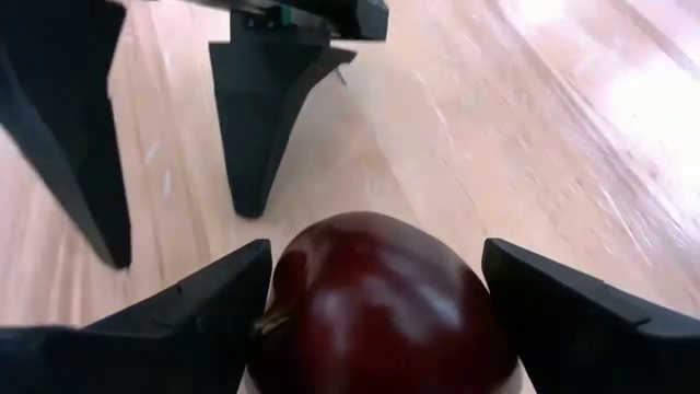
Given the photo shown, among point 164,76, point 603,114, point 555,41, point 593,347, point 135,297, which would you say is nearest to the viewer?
point 593,347

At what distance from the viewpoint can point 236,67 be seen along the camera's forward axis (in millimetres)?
143

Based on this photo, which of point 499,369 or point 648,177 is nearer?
point 499,369

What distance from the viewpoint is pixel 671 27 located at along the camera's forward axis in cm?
22.8

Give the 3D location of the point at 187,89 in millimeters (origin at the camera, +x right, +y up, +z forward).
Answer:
(-77, 50, 168)

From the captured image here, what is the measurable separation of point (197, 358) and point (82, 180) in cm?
6.2

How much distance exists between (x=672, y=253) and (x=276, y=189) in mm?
179

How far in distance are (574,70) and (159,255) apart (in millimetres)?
233

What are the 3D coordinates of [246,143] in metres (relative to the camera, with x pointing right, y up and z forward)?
(-0.041, 0.020, 0.143)

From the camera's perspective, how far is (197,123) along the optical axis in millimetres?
161

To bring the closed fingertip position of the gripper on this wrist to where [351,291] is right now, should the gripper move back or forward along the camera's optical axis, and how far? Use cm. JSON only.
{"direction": "back", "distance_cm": 2.8}

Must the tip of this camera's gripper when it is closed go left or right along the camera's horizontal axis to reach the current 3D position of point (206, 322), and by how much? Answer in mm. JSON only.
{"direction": "left", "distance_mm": 37}

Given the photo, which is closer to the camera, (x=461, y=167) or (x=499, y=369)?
(x=499, y=369)

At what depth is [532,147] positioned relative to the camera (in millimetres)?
175

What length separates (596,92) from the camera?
19.6 cm

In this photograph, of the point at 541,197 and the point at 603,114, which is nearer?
the point at 541,197

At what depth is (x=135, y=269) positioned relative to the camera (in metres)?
0.131

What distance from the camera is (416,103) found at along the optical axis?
0.179 metres

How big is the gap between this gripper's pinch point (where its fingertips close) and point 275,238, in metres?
0.051

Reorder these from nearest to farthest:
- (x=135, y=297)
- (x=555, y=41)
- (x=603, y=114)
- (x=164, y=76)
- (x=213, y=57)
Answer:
(x=135, y=297)
(x=213, y=57)
(x=164, y=76)
(x=603, y=114)
(x=555, y=41)

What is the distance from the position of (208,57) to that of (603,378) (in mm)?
193

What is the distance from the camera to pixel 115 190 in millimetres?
102

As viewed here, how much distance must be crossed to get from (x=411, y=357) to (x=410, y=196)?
0.089m

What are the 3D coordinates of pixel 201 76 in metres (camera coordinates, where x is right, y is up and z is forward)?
(-0.072, 0.057, 0.172)

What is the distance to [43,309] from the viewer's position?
0.122 m

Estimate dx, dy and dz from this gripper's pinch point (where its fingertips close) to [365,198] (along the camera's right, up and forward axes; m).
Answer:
(-0.003, 0.016, 0.044)
